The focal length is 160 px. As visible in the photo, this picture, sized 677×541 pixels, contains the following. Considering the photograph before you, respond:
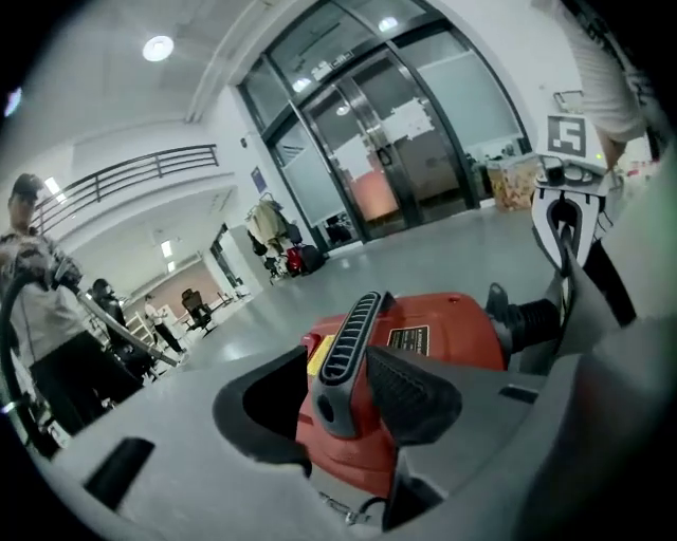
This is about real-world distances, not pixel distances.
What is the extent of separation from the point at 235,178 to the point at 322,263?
2.825 meters

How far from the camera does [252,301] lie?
2897 millimetres

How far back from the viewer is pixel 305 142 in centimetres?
229.2

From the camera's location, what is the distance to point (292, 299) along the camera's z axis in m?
1.861

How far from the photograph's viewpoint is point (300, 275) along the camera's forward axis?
284.5 cm

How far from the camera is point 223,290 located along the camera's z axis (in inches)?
276.32

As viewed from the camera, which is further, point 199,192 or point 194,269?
point 194,269

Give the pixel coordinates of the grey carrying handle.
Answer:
(348, 343)

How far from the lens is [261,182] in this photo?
266.2cm

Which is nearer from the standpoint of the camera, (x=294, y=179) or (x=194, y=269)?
(x=294, y=179)

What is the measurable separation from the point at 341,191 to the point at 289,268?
1611 mm

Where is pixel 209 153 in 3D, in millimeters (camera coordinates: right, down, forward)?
(-3054, -2760, 2682)

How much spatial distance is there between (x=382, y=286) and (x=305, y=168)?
251.5 cm

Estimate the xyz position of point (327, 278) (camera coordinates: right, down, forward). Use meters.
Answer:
(-0.134, 0.117, 1.976)

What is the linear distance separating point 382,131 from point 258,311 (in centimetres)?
300.6

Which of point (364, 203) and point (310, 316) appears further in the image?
point (364, 203)

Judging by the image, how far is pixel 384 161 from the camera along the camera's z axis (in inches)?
75.20

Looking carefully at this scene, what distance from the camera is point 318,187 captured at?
259.5 cm
